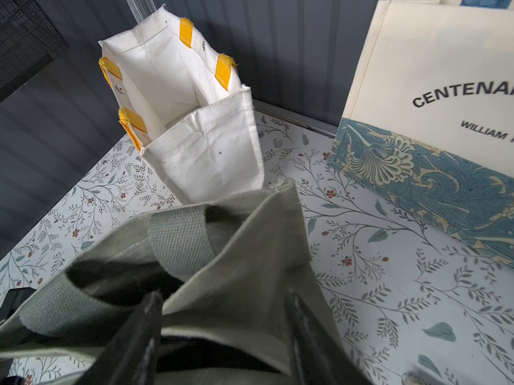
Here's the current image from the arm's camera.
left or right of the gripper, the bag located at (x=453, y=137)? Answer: right
